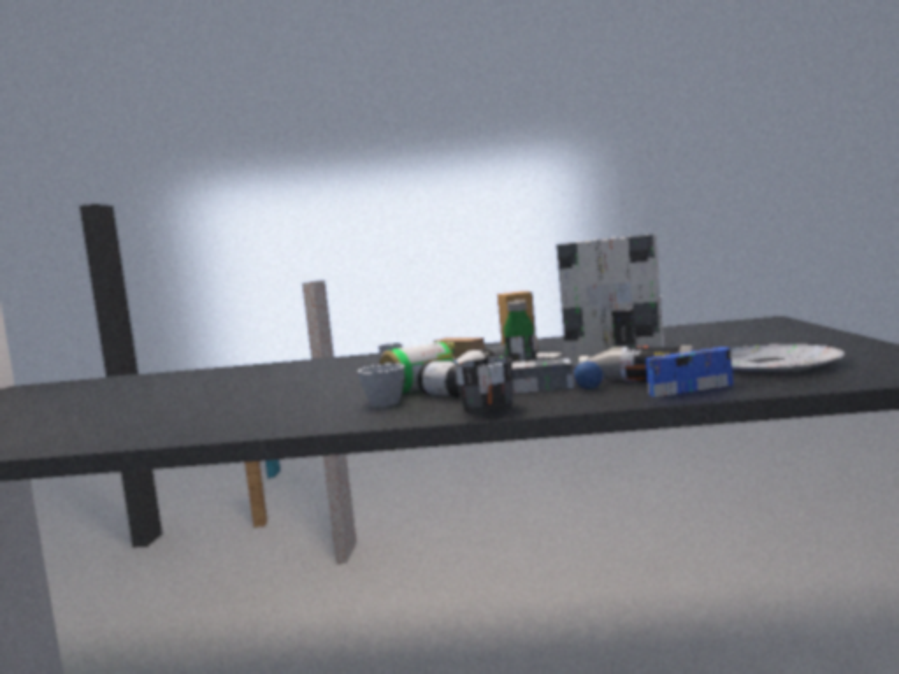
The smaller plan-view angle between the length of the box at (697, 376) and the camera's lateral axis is 14°.
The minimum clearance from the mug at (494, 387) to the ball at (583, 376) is 107 millimeters.
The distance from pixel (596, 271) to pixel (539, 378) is 264 millimeters.
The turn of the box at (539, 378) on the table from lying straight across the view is 2°.
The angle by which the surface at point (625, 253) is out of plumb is 0°.
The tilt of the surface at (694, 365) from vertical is 0°.
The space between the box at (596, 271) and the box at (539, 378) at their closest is 147 millimeters.
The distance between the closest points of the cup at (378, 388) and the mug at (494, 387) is 97 millimeters.
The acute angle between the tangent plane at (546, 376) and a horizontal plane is 90°.
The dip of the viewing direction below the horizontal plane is 6°.
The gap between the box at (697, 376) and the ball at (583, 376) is 85 millimeters.
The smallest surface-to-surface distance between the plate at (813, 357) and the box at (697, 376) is 46 millimeters.
